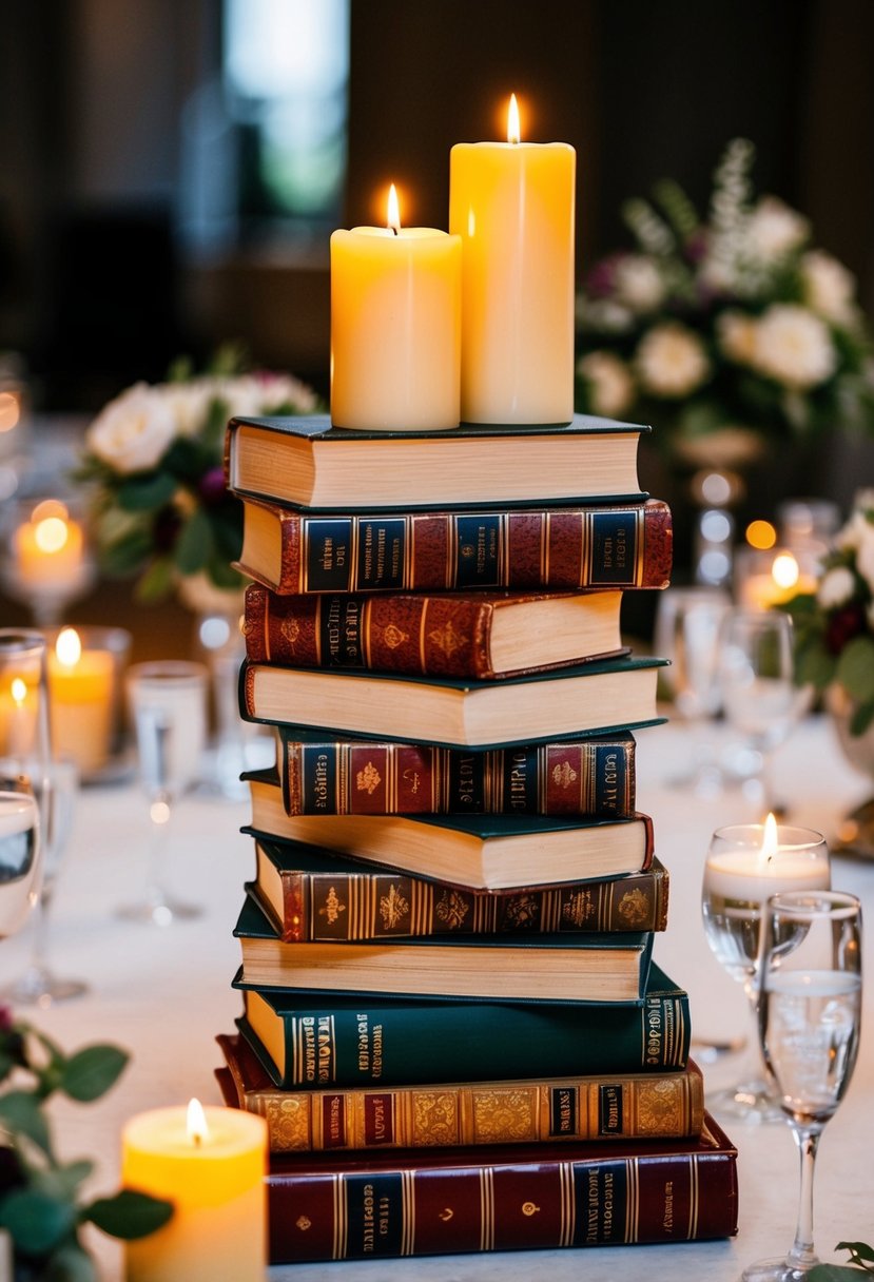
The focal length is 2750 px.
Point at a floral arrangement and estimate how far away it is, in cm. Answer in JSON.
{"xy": [176, 472], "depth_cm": 215.5}
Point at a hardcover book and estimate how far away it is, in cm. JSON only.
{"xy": [467, 1110], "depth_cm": 140.2}
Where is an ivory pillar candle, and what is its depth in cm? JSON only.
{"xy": [516, 278], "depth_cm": 143.4}
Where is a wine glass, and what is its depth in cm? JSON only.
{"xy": [739, 926], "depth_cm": 151.5}
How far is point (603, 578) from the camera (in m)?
1.428
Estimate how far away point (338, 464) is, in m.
1.388
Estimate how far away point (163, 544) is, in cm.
217.8
